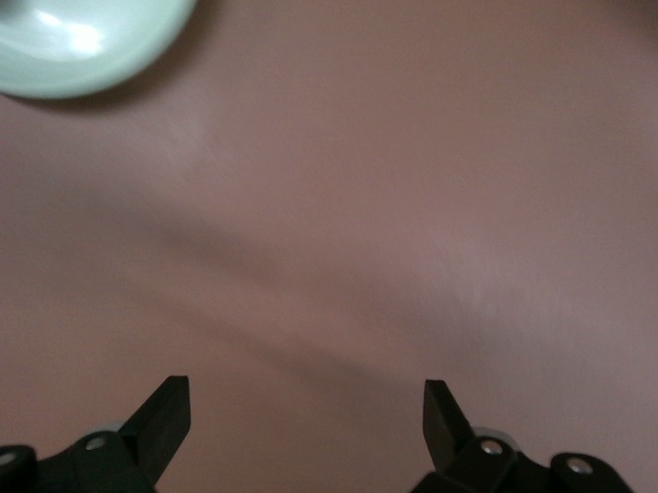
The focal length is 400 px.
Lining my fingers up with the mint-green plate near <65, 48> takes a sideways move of 6.3in left.
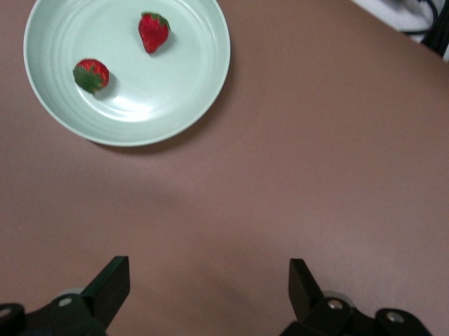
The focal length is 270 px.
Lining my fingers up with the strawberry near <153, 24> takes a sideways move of 2.4in left.
